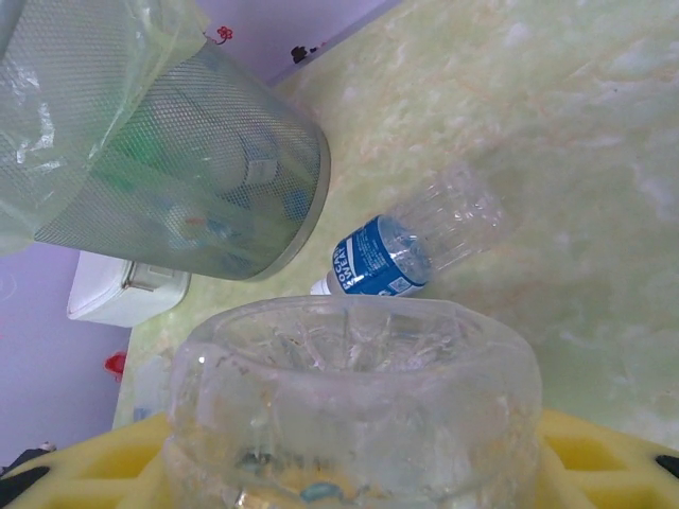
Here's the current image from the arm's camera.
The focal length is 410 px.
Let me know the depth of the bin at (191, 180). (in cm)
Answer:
Approx. 33.2 cm.
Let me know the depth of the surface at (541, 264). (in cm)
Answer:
Approx. 27.4 cm.
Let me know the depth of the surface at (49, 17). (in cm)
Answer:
Approx. 22.8 cm.
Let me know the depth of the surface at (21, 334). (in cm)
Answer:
Approx. 62.4 cm.
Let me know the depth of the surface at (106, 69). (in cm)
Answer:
Approx. 25.5 cm.
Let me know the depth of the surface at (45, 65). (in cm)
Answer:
Approx. 23.0 cm.
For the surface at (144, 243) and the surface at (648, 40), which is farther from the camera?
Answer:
The surface at (144, 243).
